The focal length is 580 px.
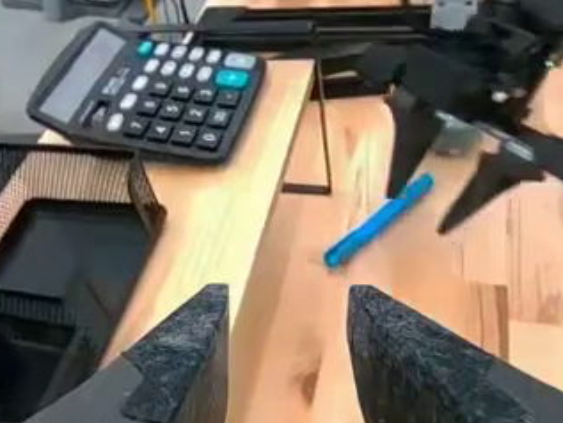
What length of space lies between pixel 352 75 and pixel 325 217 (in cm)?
19.7

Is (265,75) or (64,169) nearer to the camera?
(64,169)

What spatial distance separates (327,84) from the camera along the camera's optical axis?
65.5 cm

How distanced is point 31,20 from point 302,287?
253.1 cm

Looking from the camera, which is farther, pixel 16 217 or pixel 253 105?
pixel 253 105

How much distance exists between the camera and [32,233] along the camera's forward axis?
361 millimetres

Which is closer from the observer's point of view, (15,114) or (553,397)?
(553,397)

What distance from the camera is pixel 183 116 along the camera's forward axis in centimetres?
39.1

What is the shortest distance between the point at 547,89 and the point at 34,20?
2.486 m

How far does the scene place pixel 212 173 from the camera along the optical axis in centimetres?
38.1

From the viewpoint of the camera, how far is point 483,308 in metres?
0.454

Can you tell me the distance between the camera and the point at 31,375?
291 millimetres

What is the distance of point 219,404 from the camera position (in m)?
0.087

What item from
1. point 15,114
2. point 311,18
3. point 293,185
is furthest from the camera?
point 15,114

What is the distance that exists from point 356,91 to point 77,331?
1.491ft

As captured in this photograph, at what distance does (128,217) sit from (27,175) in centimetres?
9.2

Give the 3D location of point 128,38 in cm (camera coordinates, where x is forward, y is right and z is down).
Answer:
(45.3, -12.3, -13.9)

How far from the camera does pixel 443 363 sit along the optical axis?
0.243 feet

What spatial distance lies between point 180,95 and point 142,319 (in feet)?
0.559

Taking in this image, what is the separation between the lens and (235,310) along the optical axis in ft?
1.009

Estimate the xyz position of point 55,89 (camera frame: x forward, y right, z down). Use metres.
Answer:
(0.399, -0.161, -0.087)

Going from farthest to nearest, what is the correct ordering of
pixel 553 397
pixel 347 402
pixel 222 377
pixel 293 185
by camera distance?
pixel 293 185 > pixel 347 402 > pixel 222 377 > pixel 553 397

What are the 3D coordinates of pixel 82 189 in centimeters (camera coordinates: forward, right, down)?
(38.2, -13.5, -1.5)
